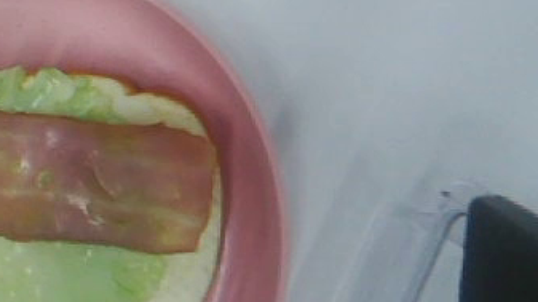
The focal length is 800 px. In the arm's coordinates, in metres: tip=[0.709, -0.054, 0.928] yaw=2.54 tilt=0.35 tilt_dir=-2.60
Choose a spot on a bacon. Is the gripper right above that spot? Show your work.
Bacon: at (13, 174)
Spot straight below the gripper: (75, 126)
Error right in the picture: about -0.022 m
Error up in the picture: about -0.016 m
Picture right, in the arm's axes = (cos(yaw), sin(yaw)) = (cos(2.54), sin(2.54)) = (-0.824, 0.566)
Picture up, in the arm's axes = (-sin(yaw), cos(yaw)) = (-0.566, -0.824)
Move = error right * picture right + error up * picture up = -0.022 * (-0.824, 0.566) + (-0.016) * (-0.566, -0.824) = (0.027, 0.001) m
Goal = tip + move = (0.709, -0.054) + (0.027, 0.001) = (0.736, -0.053) m
Distance to move = sqrt(0.027^2 + 0.001^2) = 0.027 m
Lined up (within 0.02 m)? 0.027 >= 0.02, so no
